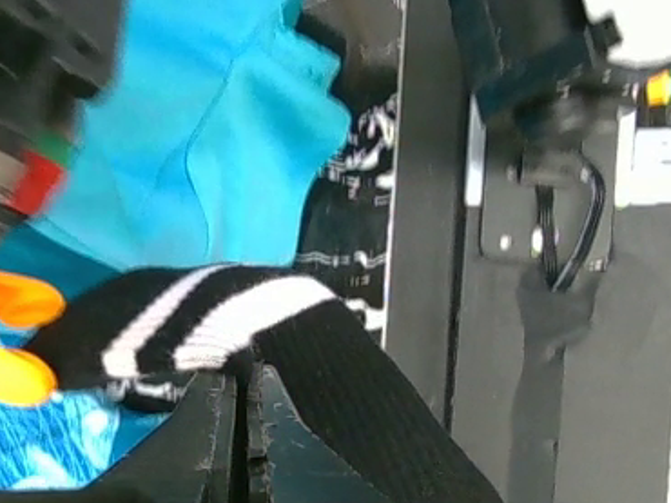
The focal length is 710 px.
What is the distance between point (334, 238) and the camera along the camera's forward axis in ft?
1.456

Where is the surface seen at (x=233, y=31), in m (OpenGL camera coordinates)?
(-0.050, 0.106, -0.343)

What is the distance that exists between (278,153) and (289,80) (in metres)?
0.037

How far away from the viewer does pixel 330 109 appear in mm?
375

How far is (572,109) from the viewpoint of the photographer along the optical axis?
0.301 m

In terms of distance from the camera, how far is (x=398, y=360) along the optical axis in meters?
0.435

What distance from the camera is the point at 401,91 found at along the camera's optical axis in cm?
44.5

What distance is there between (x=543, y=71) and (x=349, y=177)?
173mm

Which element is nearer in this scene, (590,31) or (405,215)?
(590,31)

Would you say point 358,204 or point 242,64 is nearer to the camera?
point 242,64

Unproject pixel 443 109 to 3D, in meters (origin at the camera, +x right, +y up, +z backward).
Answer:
(0.064, 0.085, -0.442)

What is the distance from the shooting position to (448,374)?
430mm

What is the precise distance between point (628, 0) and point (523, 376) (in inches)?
8.73

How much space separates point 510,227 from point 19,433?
30.7cm

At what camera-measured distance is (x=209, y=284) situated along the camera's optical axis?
158 millimetres

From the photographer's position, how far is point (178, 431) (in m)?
0.097
